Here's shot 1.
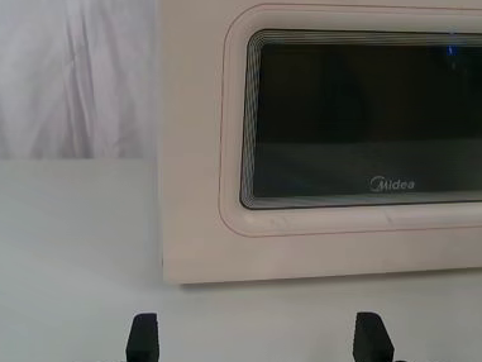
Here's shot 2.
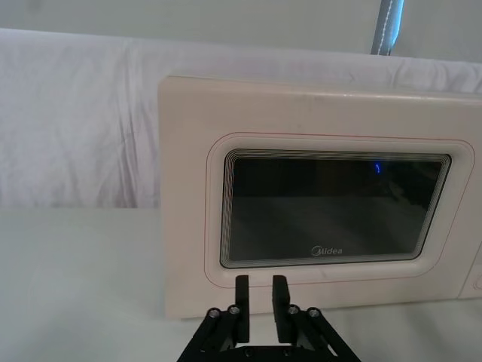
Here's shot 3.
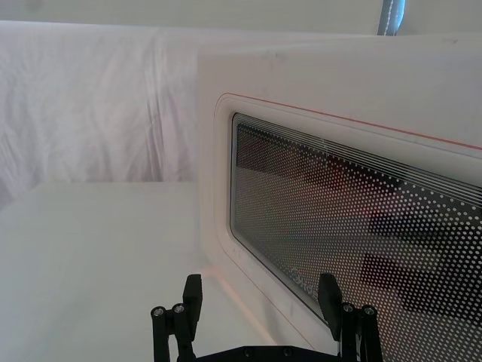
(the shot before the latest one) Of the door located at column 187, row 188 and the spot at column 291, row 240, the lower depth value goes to the door located at column 187, row 188.
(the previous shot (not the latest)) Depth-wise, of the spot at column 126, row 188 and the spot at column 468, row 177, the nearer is the spot at column 468, row 177.
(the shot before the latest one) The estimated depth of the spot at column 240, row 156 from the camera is 253 mm.
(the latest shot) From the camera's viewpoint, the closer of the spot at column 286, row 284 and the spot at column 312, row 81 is the spot at column 312, row 81.
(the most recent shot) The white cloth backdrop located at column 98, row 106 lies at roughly 626 mm from the camera.
